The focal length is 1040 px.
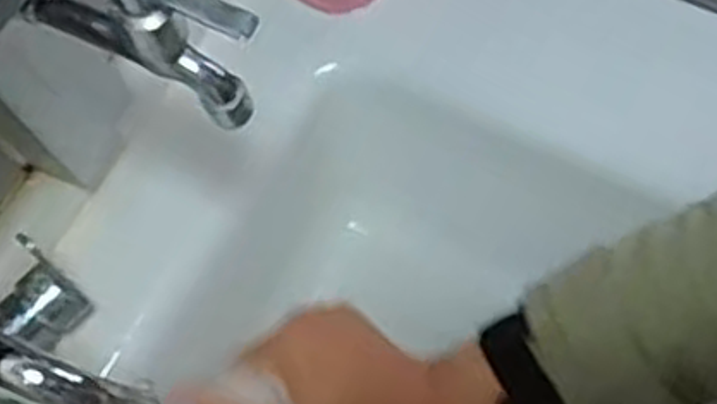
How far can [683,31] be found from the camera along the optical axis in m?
0.755

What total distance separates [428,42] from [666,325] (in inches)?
14.91

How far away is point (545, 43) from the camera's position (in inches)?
30.58

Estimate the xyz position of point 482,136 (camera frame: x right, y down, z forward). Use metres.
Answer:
(0.095, -0.050, 0.790)

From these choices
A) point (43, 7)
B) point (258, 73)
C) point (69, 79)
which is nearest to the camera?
point (43, 7)

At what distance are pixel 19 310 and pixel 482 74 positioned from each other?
357 millimetres

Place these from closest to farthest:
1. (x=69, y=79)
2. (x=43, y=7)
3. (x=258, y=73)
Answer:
1. (x=43, y=7)
2. (x=69, y=79)
3. (x=258, y=73)

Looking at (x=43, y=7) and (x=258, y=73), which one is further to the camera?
(x=258, y=73)

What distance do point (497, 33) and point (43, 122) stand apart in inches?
12.78

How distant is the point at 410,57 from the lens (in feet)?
2.555

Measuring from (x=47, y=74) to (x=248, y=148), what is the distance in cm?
16.9

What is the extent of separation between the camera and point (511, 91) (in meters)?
0.780

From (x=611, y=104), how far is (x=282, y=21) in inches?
9.91

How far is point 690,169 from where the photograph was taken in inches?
29.92

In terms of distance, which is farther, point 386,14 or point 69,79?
point 386,14

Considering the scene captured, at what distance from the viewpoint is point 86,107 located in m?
0.704

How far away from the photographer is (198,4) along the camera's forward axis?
0.452 metres

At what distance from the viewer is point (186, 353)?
781 millimetres

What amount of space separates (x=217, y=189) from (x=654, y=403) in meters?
0.417

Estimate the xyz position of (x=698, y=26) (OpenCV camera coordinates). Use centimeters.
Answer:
(25.3, -13.1, 75.2)

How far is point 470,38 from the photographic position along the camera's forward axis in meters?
0.782

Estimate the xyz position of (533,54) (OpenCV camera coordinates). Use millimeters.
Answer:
(132, -112, 776)

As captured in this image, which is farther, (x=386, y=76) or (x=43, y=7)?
(x=386, y=76)
